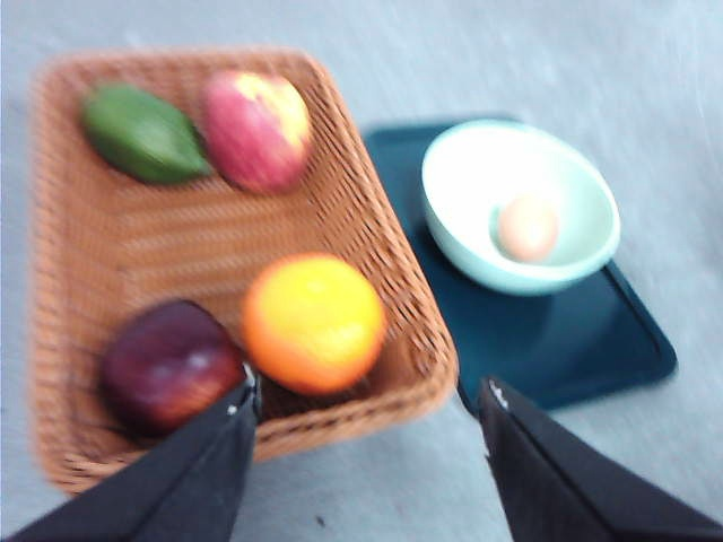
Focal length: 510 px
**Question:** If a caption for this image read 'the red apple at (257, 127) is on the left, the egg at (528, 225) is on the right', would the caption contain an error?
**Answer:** No

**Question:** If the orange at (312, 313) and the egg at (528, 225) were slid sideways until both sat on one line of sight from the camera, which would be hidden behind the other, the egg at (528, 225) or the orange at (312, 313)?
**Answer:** The egg

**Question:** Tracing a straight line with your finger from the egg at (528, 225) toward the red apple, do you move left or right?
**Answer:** Left

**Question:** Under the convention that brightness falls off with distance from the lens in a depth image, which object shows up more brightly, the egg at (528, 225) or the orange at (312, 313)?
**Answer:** The orange

